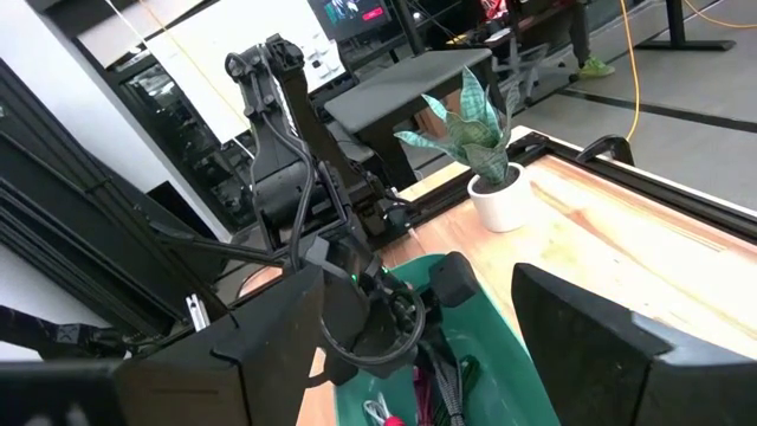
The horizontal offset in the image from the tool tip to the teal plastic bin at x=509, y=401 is 116 millimetres right.
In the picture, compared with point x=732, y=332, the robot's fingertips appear higher.
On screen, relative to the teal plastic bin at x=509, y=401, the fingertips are higher.
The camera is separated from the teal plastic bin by 391 millimetres.
